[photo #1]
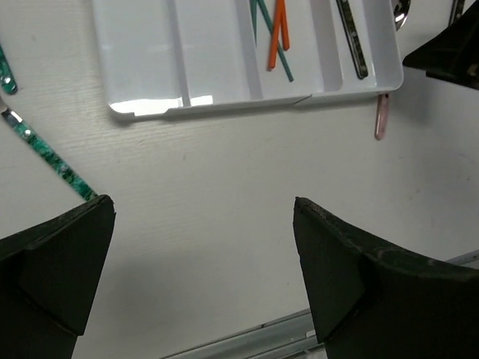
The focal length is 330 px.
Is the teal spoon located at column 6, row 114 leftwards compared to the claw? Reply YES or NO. YES
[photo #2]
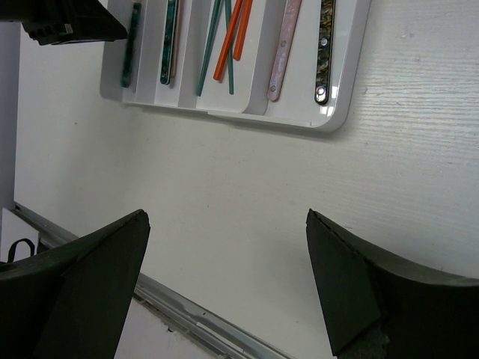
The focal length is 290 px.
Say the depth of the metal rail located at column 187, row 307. 40.2 cm
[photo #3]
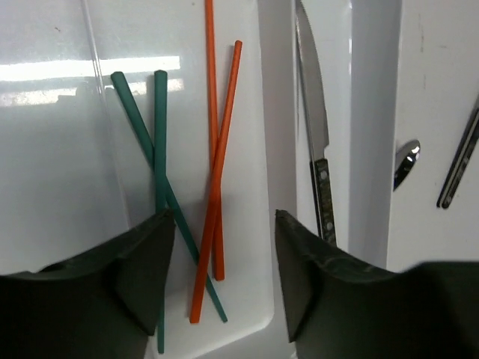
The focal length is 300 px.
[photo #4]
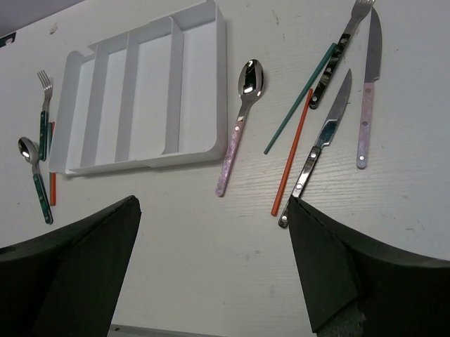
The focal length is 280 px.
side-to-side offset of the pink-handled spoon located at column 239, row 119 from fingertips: Right 2.6 cm
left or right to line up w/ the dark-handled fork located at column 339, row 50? Right
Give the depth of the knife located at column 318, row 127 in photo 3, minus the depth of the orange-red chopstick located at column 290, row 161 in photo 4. -15.1 cm
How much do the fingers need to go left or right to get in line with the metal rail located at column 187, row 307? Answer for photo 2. Left 6.6 cm
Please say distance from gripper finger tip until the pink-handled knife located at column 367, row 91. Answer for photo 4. 31.0 cm
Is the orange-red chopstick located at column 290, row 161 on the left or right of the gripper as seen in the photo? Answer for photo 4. Right
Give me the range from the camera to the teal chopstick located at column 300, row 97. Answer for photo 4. 39.1 cm
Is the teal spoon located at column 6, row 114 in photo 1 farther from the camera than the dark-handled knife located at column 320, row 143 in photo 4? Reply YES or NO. NO
